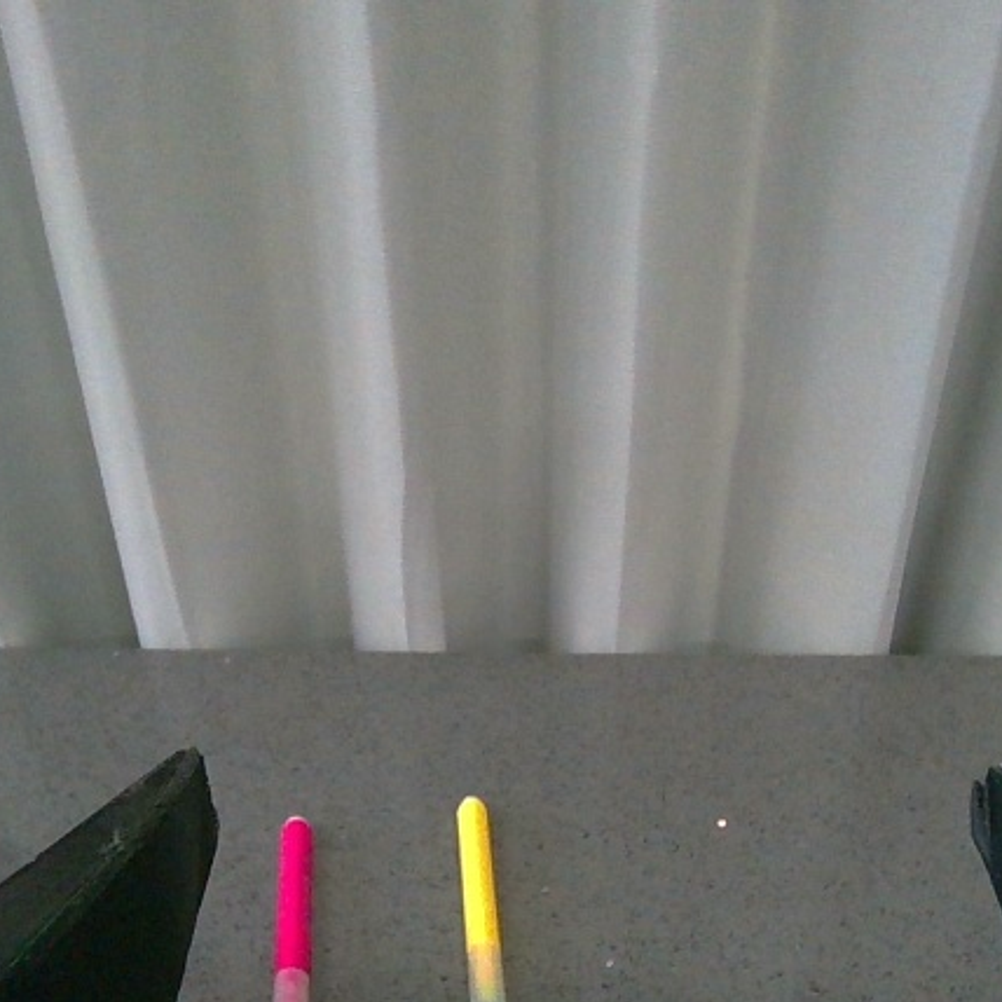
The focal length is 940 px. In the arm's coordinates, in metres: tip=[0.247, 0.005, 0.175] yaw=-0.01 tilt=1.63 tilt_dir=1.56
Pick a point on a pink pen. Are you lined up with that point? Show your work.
Pink pen: pixel (298, 843)
Spot straight below the gripper: below the picture
Error right in the picture ≈ -0.123 m
Error up in the picture ≈ 0.283 m
Picture right, in the arm's axes = (cos(yaw), sin(yaw)) = (cos(-0.01), sin(-0.01)) = (1.000, -0.010)
Picture up, in the arm's axes = (-sin(yaw), cos(yaw)) = (0.010, 1.000)
Move = error right × picture right + error up × picture up = -0.123 × (1.000, -0.010) + 0.283 × (0.010, 1.000) = (-0.120, 0.284) m
Goal = tip + move = (0.247, 0.005) + (-0.120, 0.284) = (0.127, 0.289) m
Length of the move = √((-0.120)² + 0.284²) = 0.308 m
Lined up (within 0.02 m)? 0.308 ≥ 0.02, so no
